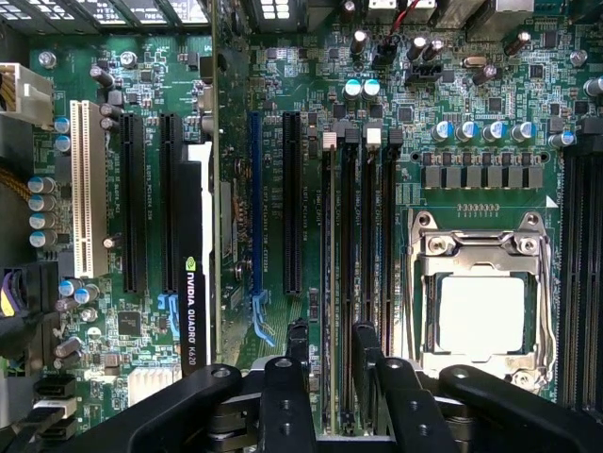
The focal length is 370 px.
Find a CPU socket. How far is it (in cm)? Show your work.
Pixel: (484, 278)
Endpoints: (405, 301), (550, 302)
Size in the image = sqrt((550 - 405)^2 + (302 - 301)^2) = 145 px
Actual size: about 7.5 cm
Distance from the camera = focal length * actual size / size in the image = 370 * 7.5 / 145 = 19.1 cm
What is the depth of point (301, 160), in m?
0.189
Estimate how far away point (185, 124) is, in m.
0.191
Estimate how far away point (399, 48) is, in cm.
18.9
